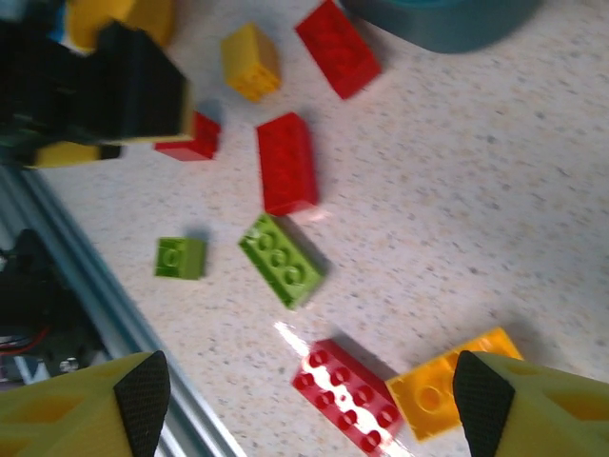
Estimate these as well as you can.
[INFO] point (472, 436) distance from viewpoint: 8.5 centimetres
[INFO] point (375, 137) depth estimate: 24.3 centimetres
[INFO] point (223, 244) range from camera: 29.1 centimetres
